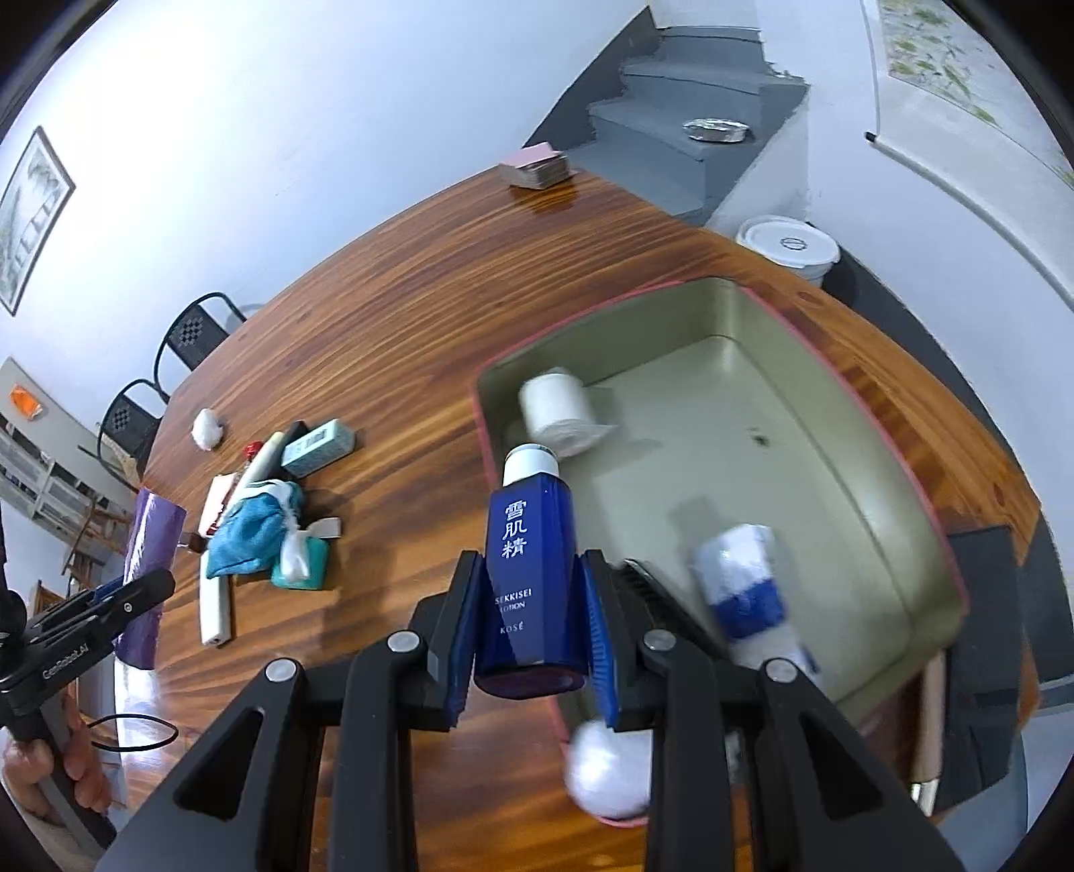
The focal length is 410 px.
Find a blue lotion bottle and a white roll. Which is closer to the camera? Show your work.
Blue lotion bottle: pixel (534, 571), depth ≈ 10.5 cm
White roll: pixel (561, 410), depth ≈ 22.7 cm
Depths: 10.5 < 22.7
Closer: blue lotion bottle
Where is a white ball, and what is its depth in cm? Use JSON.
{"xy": [608, 772], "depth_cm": 10.3}
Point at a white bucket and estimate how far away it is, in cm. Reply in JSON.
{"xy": [789, 249], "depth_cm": 88.2}
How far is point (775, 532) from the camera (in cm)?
18.7
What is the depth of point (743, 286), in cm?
20.6
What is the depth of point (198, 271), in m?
1.407
